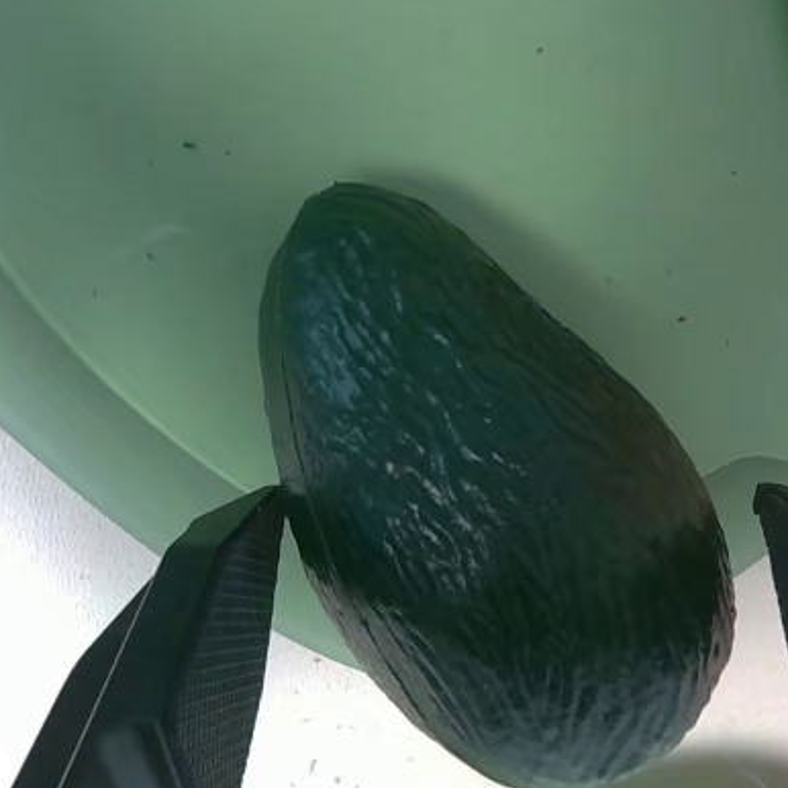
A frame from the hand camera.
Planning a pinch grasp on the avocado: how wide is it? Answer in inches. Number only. 2.1
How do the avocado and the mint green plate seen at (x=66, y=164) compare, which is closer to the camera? avocado
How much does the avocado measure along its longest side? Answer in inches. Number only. 3.4
